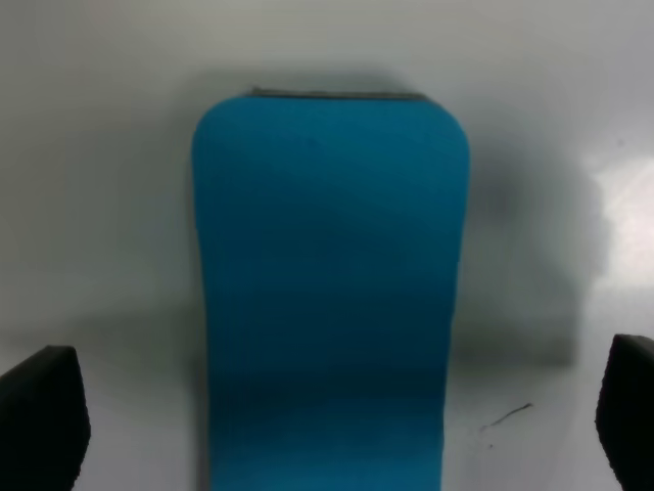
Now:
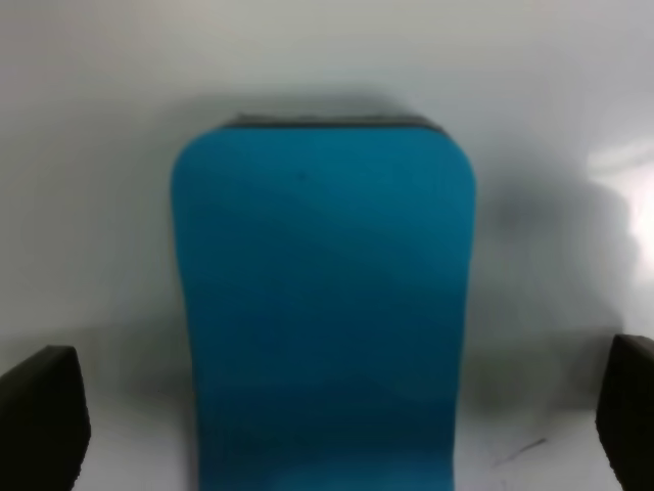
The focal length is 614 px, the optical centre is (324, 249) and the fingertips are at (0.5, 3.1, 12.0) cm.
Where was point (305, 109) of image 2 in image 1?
[314, 84]
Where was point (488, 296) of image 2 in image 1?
[475, 278]
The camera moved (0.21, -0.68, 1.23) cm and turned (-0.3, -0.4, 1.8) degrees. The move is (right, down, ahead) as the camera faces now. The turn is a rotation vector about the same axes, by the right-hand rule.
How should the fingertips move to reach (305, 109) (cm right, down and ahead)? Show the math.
Same point in image 1: (314, 84)
Lens distortion: small, but there's too little parallax to triangulate reliably
Depth ≈ 12.9 cm
Right of the camera = (x - centre x) * depth / focal length = (305 - 324) * 12.9 / 614 = -0.4 cm
Down from the camera = (y - centre y) * depth / focal length = (109 - 249) * 12.9 / 614 = -2.9 cm
Offset = (right, down, depth) - fingertips = (-0.4, -2.9, 12.9) - (0.5, 3.1, 12.0) = (-0.9, -6.0, 0.9) cm
Would closing now pinch that exact spot? no
